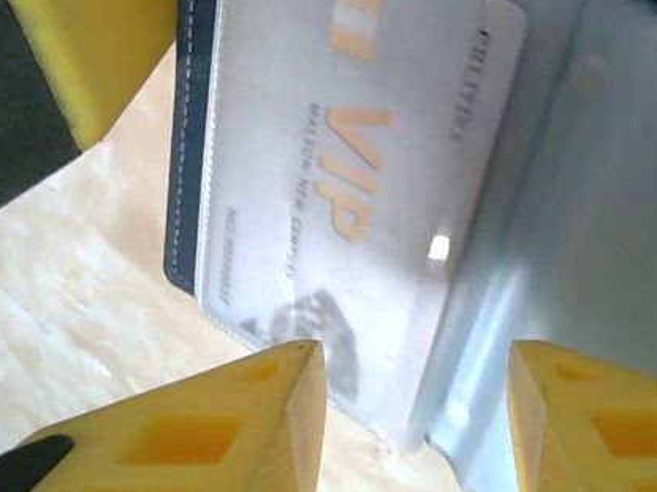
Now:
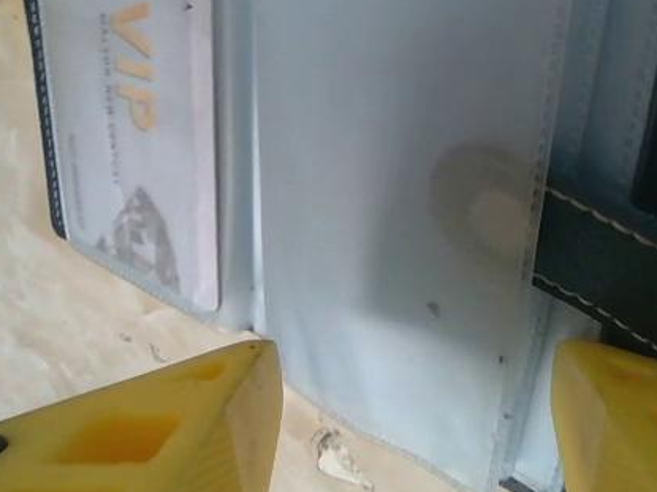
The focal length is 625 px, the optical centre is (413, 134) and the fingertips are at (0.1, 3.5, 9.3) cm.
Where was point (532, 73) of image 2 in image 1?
out of view
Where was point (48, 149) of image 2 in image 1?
[175, 198]
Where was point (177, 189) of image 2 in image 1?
[380, 309]
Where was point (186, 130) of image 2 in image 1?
[412, 259]
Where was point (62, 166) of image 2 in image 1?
[210, 236]
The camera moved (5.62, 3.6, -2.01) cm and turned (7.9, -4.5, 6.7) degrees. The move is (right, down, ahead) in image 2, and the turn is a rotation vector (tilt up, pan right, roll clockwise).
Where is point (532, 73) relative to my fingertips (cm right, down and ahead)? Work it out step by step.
Match in image 1: out of view, so can't triangulate
Estimated depth ~ 8.1 cm
Right of the camera = (x - centre x) * depth / focal length = (532 - 413) * 8.1 / 625 = 1.5 cm
Down from the camera = (y - centre y) * depth / focal length = (73 - 134) * 8.1 / 625 = -0.8 cm
Offset = (right, down, depth) - fingertips = (1.5, -0.8, 8.1) - (0.1, 3.5, 9.3) = (1.4, -4.3, -1.2) cm
Would the fingertips close on that exact spot? no
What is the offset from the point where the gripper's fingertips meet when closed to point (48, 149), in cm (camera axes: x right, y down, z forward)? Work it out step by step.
Match in image 1: (175, 198)
Lens distortion: small
With the camera's turn undone = (175, 198) rotated by (-7.9, 4.5, -6.7) degrees = (238, 309)
Shift in x = 238 - 48 = 190 px
Pixels from centre = 238 - 413 = -175 px
Depth = (focal length * move right - pixels from centre * move ahead) / shift = (625 * 5.62 - (-175) * (-2.01)) / 190 = (3512.5 - 351.75) / 190 = 3160.75 / 190 = 16.6 cm
Right of the camera = (x - centre x) * depth / focal length = (48 - 413) * 16.6 / 625 = -9.7 cm
Down from the camera = (y - centre y) * depth / focal length = (149 - 134) * 16.6 / 625 = 0.4 cm
Offset = (right, down, depth) - fingertips = (-9.7, 0.4, 16.6) - (0.1, 3.5, 9.3) = (-9.8, -3.1, 7.3) cm
Would the fingertips close on that exact spot? no
